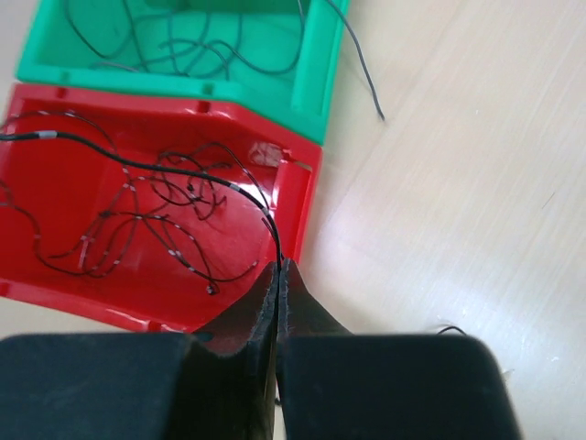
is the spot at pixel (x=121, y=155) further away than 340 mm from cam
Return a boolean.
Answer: false
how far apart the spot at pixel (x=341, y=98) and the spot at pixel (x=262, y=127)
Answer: It's about 89 mm.
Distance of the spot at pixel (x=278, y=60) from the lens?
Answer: Around 270 mm.
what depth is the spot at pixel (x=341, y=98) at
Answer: It's 258 mm away.
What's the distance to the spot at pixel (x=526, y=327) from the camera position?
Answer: About 214 mm.
